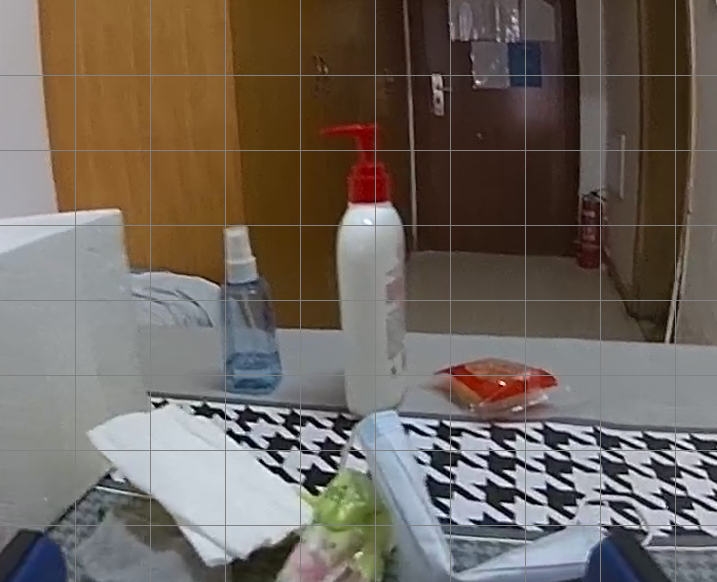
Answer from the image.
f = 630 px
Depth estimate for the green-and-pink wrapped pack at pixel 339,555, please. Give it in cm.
Looks like 26.0 centimetres.
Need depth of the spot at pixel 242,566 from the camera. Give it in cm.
29.0 centimetres or so.
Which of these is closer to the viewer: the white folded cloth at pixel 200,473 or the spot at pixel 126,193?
The white folded cloth at pixel 200,473 is nearer.
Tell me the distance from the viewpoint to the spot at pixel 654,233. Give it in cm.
Approximately 262.5 centimetres.
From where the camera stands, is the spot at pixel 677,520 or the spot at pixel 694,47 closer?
Closer: the spot at pixel 677,520
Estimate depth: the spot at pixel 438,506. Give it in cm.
It's roughly 33.4 centimetres from the lens.
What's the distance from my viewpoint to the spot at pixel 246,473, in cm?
Maybe 30.6 centimetres.
